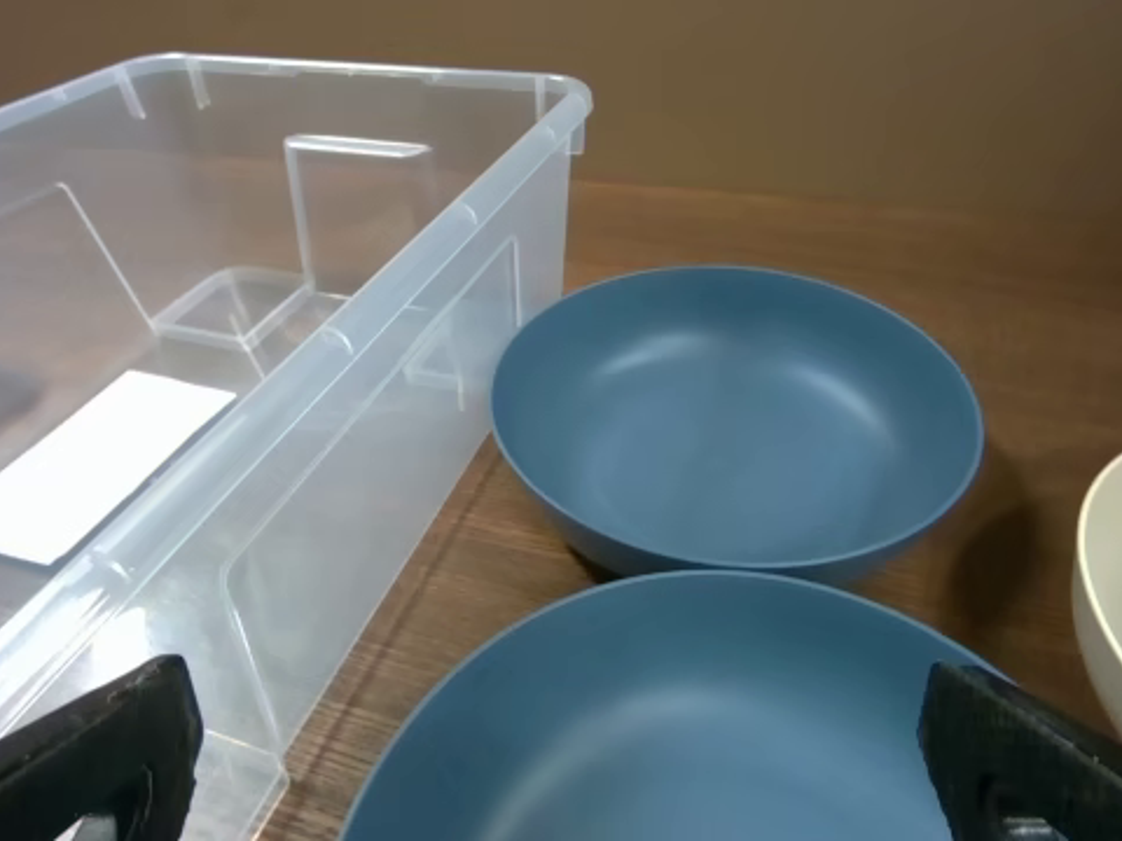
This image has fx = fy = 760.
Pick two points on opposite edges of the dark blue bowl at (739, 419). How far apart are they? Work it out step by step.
Physical size ≈ 19.1 cm
Edges: (493, 414), (983, 431)
Size in the image = √((983 - 493)² + (431 - 414)²) = 490 px
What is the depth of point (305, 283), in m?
0.469
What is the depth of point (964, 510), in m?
0.327
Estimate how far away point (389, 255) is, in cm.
43.8
